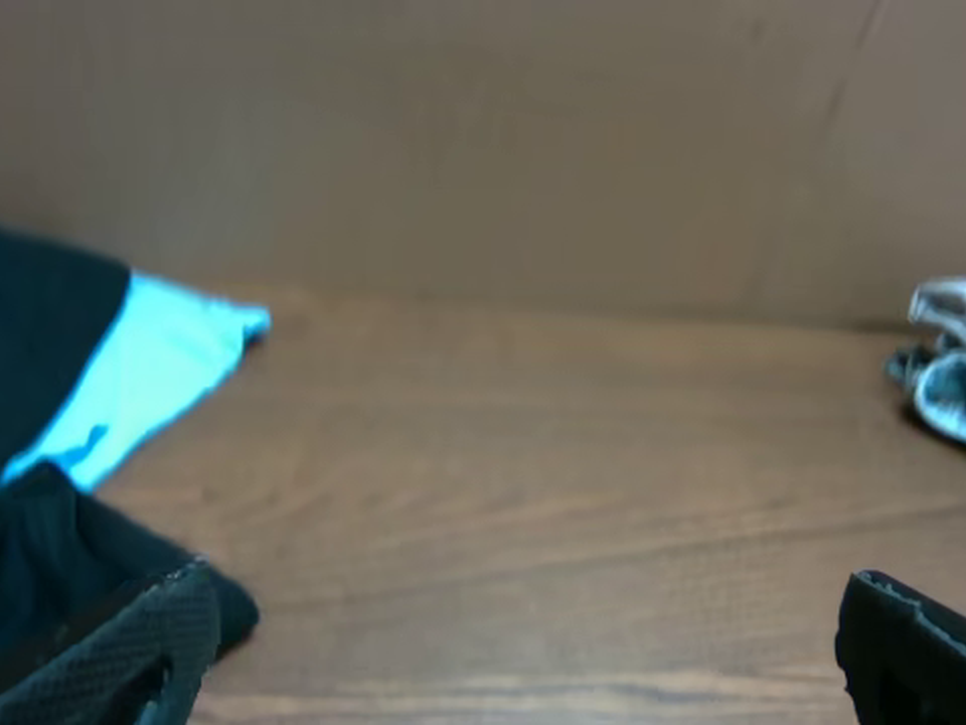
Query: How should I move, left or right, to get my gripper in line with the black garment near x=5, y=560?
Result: left
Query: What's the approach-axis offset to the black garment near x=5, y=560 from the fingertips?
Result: approximately 147 millimetres
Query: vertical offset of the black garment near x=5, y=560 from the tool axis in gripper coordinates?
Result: 131 millimetres down
